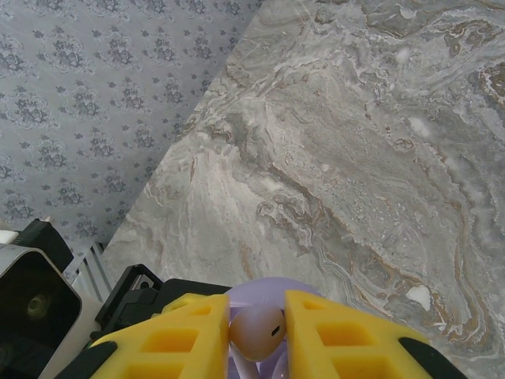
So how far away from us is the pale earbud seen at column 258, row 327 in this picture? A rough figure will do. About 9 cm.
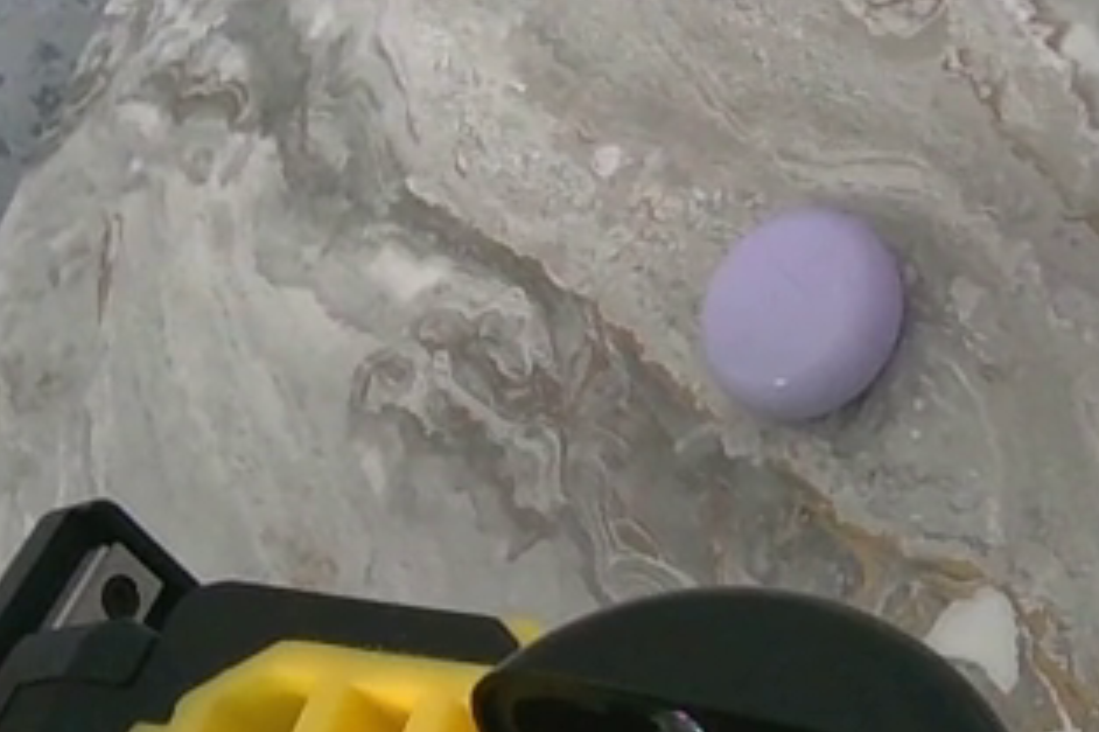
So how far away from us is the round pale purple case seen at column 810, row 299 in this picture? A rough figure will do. About 31 cm.
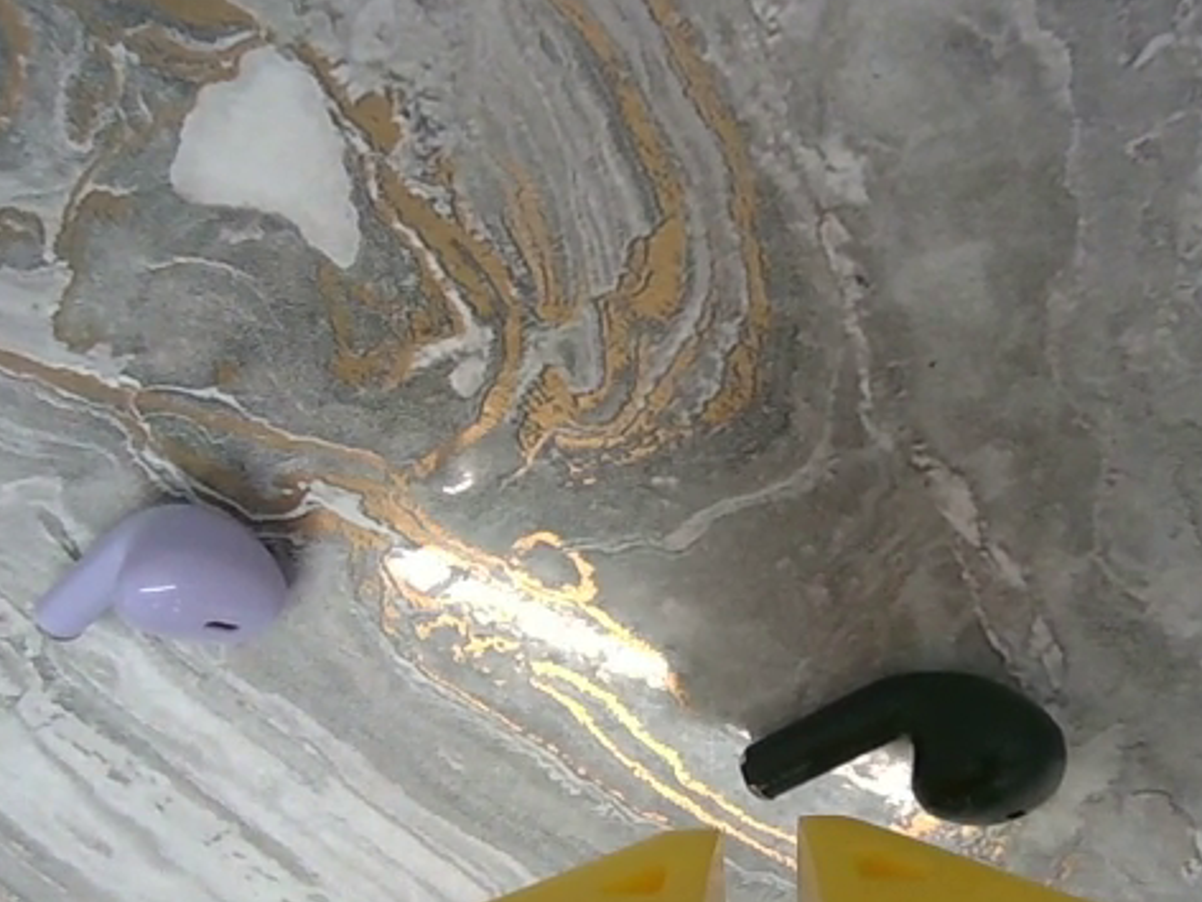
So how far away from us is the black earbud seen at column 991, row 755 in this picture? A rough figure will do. About 10 cm.
